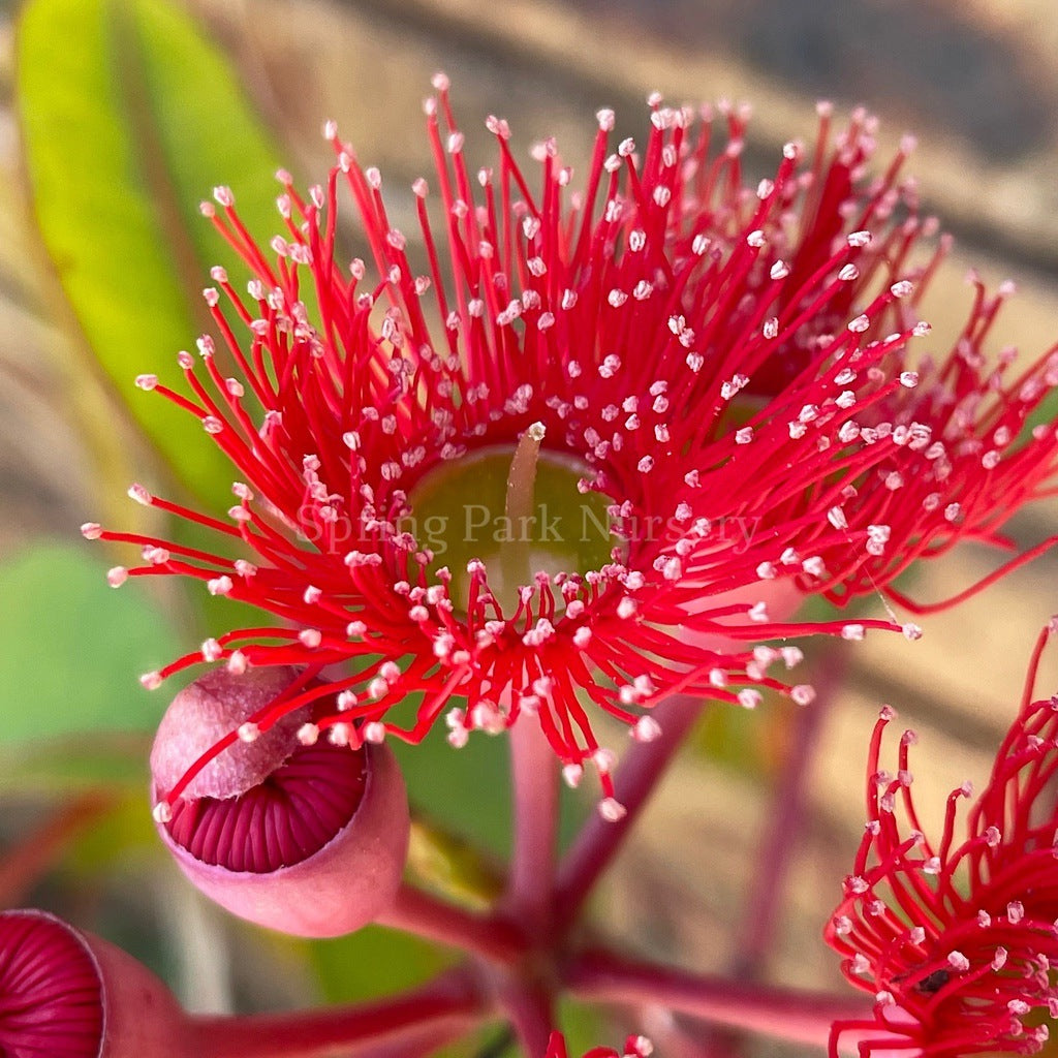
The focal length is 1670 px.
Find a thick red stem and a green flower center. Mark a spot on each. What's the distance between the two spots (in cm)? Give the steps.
Thick red stem: at (632, 800), depth ≈ 10.8 cm
Green flower center: at (512, 520), depth ≈ 10.3 cm
Offset in the image plane ≈ 2.0 cm
Depth offset = 10.8 - 10.3 = 0.5 cm
Total distance = √(offset in the image plane² + depth offset²) = √(2.0² + 0.5²) = 2.1 cm
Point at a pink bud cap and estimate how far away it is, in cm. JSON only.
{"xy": [280, 810], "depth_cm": 8.8}
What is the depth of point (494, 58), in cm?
16.0
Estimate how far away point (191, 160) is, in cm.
12.1
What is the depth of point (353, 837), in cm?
8.9
